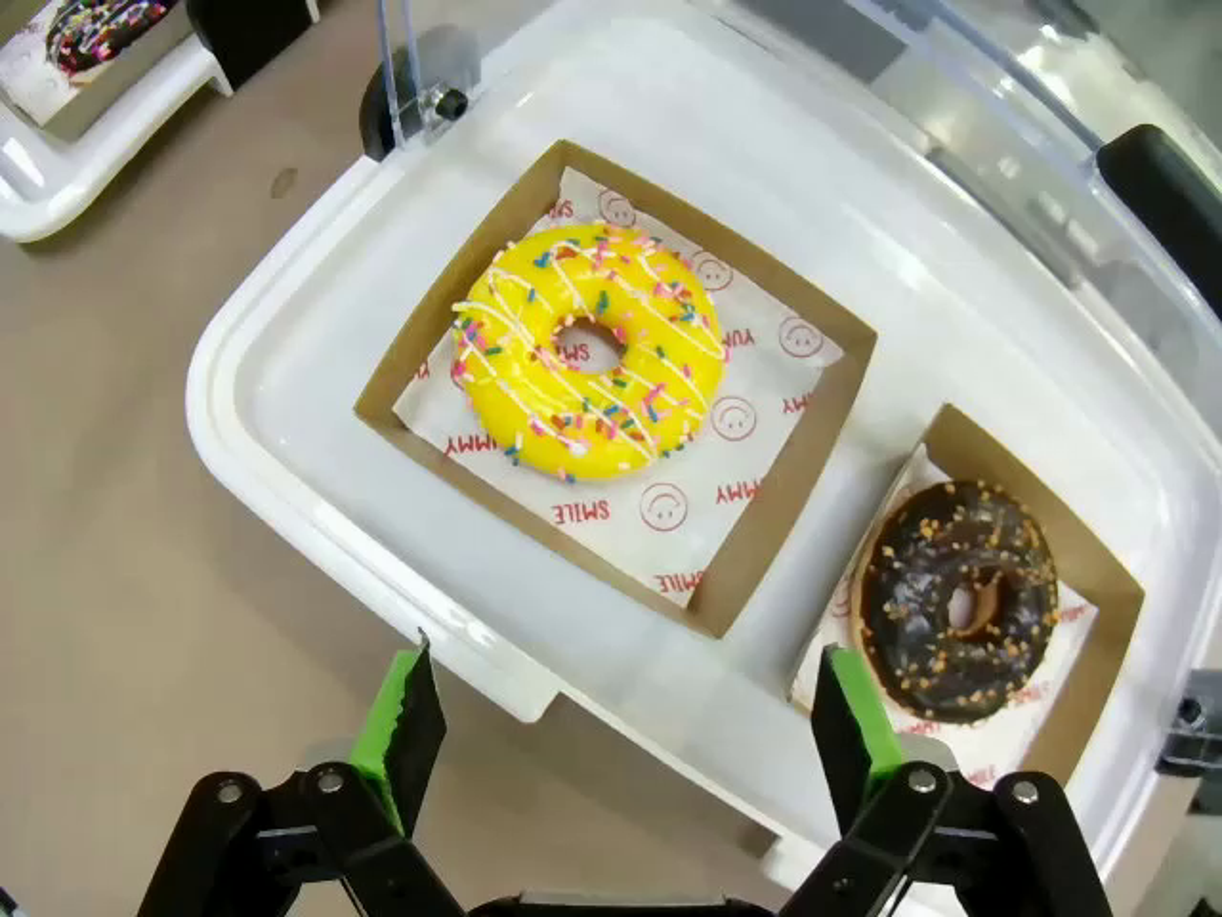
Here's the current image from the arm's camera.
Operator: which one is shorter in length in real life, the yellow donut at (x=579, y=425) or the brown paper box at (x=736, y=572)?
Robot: yellow donut
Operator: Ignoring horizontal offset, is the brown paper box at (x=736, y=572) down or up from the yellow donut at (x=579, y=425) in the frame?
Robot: down
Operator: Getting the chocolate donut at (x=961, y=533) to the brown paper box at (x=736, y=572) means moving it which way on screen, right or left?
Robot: left
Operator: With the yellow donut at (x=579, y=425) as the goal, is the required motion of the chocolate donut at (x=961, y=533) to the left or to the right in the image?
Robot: left
